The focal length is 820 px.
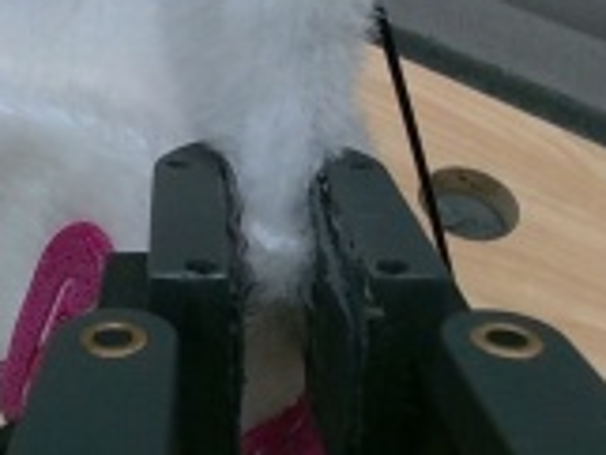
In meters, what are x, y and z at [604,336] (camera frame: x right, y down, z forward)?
(0.128, 0.046, 0.379)

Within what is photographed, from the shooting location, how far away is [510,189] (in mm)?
432

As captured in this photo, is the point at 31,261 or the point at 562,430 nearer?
the point at 562,430

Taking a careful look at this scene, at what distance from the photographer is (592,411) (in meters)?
0.064

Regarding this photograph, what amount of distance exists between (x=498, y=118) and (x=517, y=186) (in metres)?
0.053

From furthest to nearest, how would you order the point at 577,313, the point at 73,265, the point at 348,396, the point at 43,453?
1. the point at 577,313
2. the point at 73,265
3. the point at 348,396
4. the point at 43,453

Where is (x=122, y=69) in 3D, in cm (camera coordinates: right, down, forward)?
(-2.8, -2.5, 12.4)

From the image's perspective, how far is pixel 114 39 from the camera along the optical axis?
123 millimetres

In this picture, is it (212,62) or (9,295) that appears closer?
(212,62)

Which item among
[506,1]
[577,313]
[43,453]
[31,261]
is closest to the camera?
[43,453]

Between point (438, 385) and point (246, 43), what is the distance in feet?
0.153

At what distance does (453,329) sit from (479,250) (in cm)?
33.5

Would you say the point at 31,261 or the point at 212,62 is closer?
the point at 212,62

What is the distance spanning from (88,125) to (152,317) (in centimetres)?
6.2

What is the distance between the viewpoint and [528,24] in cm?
158.4

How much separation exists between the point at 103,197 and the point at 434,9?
1542 mm

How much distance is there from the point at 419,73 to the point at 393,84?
21 mm

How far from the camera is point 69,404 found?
0.200 feet

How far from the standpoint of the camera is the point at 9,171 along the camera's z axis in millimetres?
138

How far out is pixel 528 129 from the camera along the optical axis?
466 mm

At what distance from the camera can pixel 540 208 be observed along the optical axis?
1.399 feet

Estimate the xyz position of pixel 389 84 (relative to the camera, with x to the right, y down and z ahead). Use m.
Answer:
(0.048, -0.083, 0.477)

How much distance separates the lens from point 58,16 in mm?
130
